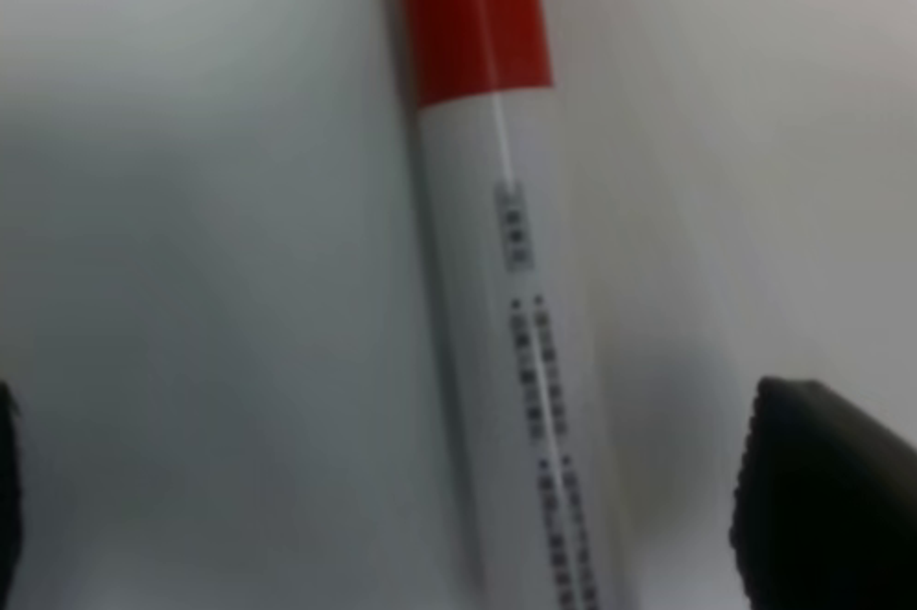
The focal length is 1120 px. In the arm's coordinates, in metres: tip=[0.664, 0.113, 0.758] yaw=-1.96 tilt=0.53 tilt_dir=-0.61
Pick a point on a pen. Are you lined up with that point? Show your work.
Pen: pixel (502, 218)
Where the gripper would land: (370, 450)
Gap right in the picture ≈ 0.011 m
Gap up in the picture ≈ 0.025 m
Picture right, in the arm's axes = (cos(yaw), sin(yaw)) = (cos(-1.96), sin(-1.96)) = (-0.379, -0.925)
Picture up, in the arm's axes = (-sin(yaw), cos(yaw)) = (0.925, -0.379)
Move = gap right × picture right + gap up × picture up = 0.011 × (-0.379, -0.925) + 0.025 × (0.925, -0.379) = (0.019, -0.020) m
Goal = tip + move = (0.664, 0.113) + (0.019, -0.020) = (0.683, 0.093) m
Distance to move = √(0.019² + (-0.020)²) = 0.028 m
Lined up (within 0.02 m)? 0.028 ≥ 0.02, so no
